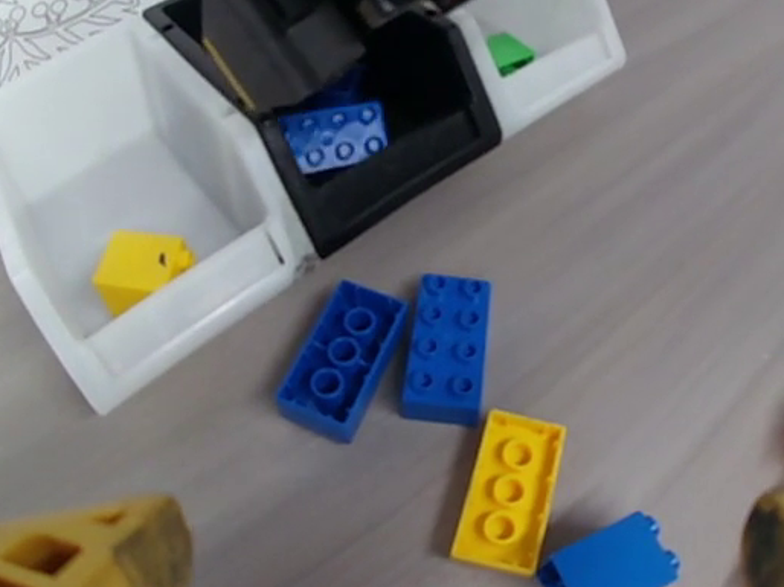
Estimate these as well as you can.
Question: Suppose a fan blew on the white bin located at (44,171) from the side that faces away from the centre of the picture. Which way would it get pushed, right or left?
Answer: Right

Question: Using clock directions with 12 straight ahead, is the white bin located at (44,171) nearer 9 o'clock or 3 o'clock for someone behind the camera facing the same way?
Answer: 9 o'clock

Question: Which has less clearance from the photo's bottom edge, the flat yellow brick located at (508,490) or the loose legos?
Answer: The flat yellow brick

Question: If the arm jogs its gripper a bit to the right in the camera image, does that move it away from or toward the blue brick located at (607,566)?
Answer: Toward

